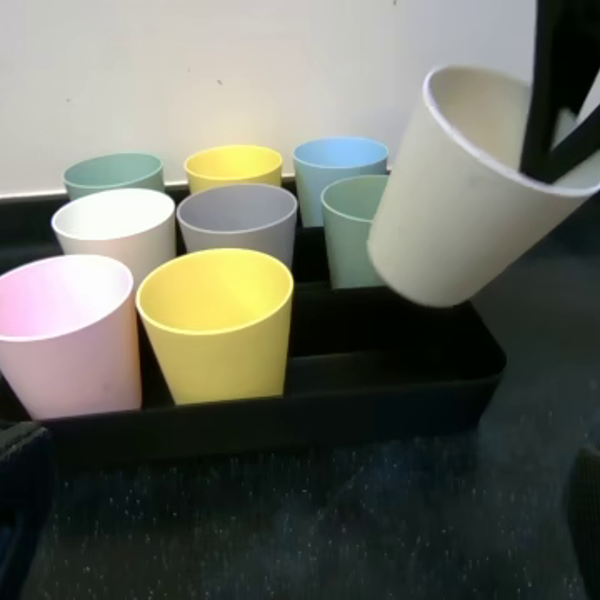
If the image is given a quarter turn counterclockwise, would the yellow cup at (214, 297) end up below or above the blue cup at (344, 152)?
below

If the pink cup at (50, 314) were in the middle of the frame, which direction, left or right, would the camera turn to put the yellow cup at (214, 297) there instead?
right

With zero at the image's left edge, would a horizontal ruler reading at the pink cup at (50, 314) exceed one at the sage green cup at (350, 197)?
no

